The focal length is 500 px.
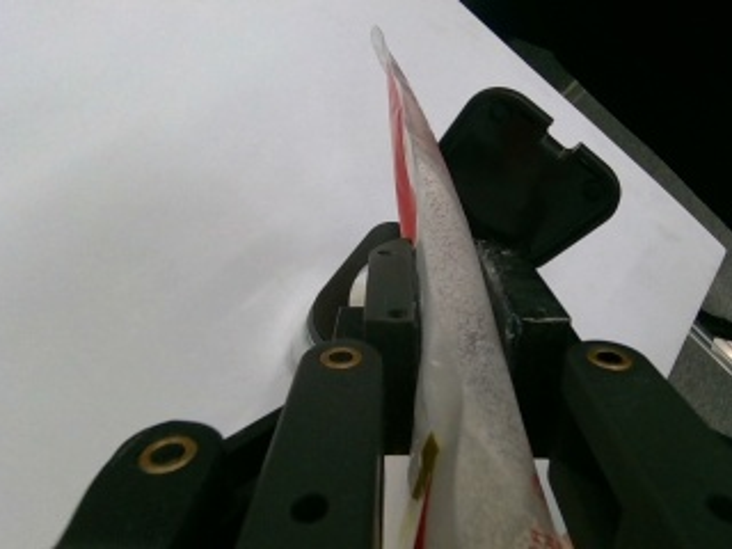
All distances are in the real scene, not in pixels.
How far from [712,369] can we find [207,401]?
130.5cm

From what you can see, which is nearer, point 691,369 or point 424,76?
point 424,76

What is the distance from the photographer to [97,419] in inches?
9.78

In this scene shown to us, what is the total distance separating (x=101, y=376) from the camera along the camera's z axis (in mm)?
256

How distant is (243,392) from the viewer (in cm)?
27.2

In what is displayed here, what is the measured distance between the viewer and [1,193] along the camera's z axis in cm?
27.3

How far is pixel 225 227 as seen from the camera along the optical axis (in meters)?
0.30

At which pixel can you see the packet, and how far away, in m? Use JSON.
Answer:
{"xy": [447, 287], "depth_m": 0.093}

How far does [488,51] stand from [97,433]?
15.64 inches

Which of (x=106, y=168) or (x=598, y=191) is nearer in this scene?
(x=598, y=191)

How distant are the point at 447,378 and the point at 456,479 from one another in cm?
1.6

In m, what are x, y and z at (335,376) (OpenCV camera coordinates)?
(-0.004, 0.015, 0.072)

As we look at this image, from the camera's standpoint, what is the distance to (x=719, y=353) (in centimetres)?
117.0

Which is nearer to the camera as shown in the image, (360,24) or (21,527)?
(21,527)

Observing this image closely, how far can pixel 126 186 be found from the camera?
293mm

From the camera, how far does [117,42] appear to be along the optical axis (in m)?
0.33

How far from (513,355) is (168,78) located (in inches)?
12.58

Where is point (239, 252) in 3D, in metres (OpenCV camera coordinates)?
(-0.075, -0.013, 0.299)
